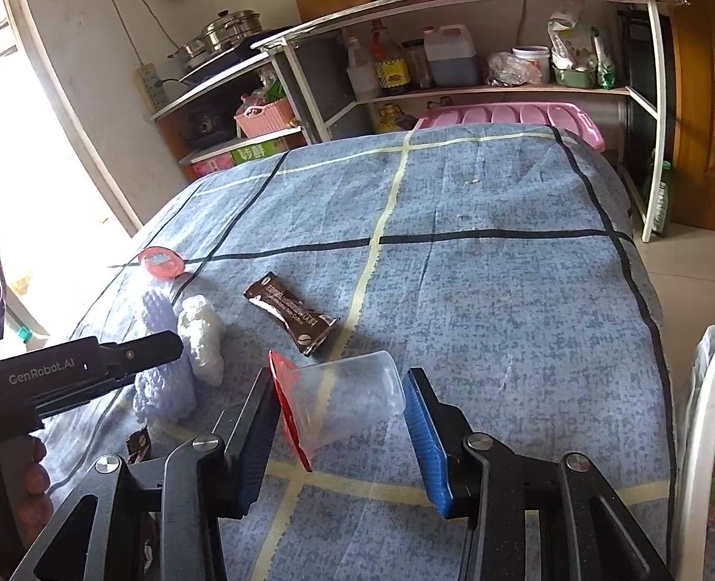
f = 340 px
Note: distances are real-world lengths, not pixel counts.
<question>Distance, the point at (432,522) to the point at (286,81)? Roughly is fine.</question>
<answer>1.04 m</answer>
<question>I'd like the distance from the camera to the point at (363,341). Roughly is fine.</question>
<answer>0.17 m</answer>
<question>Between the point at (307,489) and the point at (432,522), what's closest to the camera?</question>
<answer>the point at (432,522)</answer>
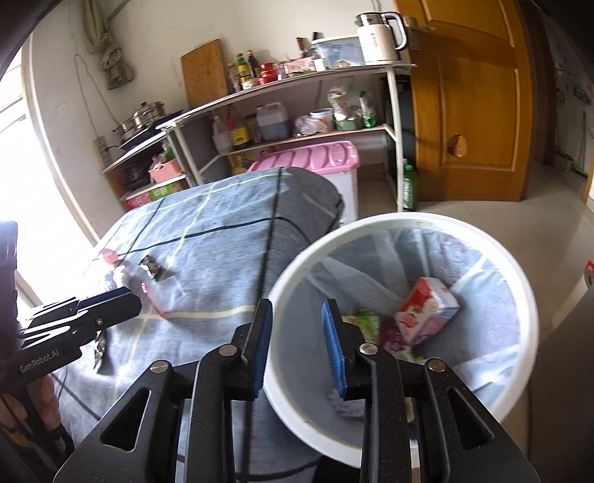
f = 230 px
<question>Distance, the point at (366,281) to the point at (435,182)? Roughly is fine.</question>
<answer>1.05 m</answer>
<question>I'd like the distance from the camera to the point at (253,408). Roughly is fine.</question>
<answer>0.14 m</answer>
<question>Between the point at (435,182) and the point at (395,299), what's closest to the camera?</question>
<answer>the point at (395,299)</answer>
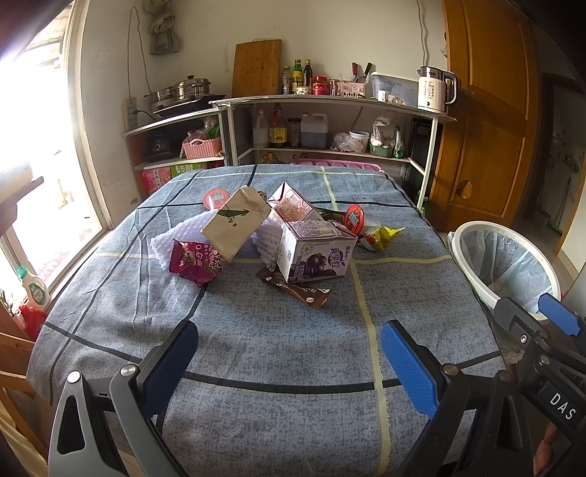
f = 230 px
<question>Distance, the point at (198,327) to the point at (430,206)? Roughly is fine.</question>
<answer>1.40 m</answer>
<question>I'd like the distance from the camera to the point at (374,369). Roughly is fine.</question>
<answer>0.16 m</answer>
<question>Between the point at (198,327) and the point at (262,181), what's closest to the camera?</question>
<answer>the point at (198,327)</answer>
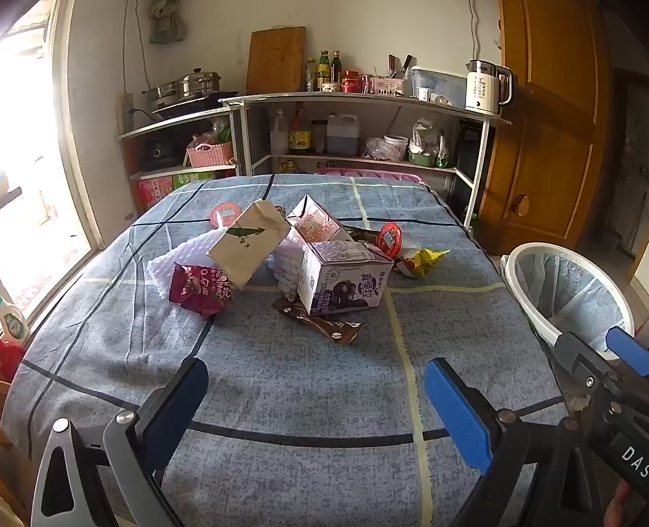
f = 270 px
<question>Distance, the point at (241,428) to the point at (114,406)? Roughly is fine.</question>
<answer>0.11 m</answer>
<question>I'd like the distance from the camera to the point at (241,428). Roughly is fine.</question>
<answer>0.15 m</answer>
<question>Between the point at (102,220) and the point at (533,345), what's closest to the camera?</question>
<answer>the point at (533,345)</answer>
